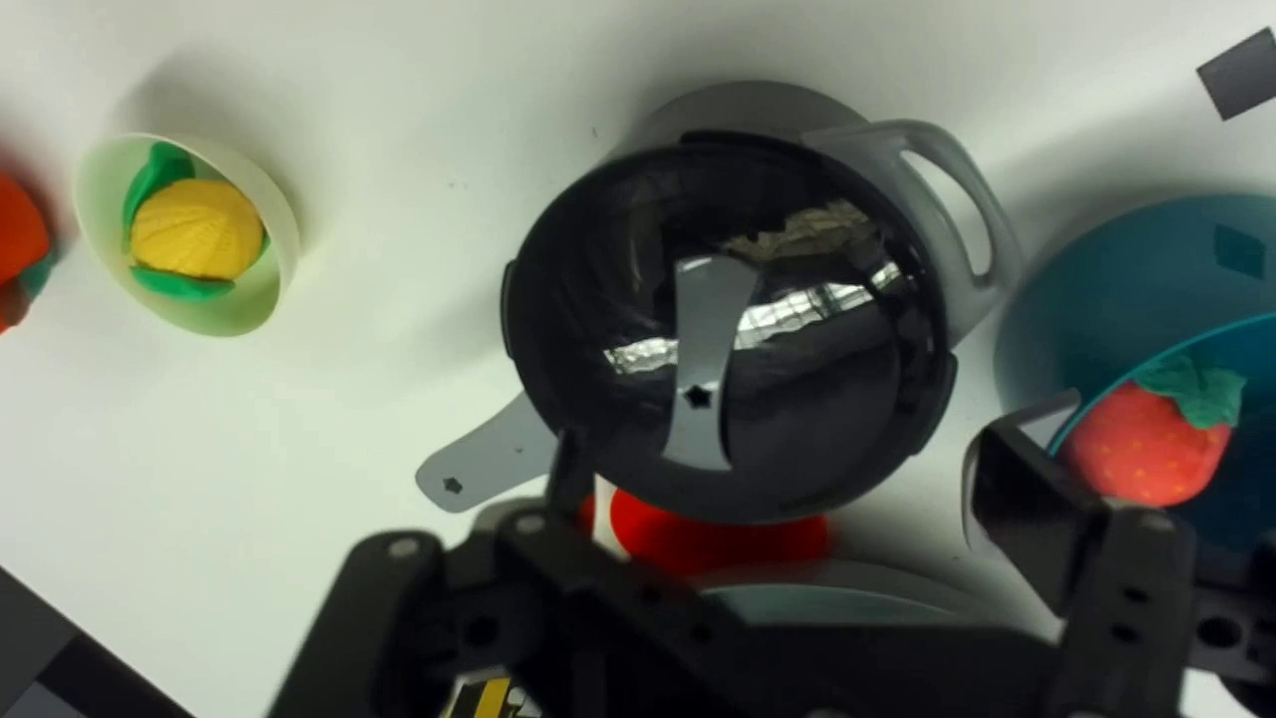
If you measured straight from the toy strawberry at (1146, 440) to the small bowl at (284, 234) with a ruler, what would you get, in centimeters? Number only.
29

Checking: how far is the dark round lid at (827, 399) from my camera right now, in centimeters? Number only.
18

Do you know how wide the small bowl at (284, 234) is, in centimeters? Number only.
8

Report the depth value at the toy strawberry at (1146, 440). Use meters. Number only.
0.21

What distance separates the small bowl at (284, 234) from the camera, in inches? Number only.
11

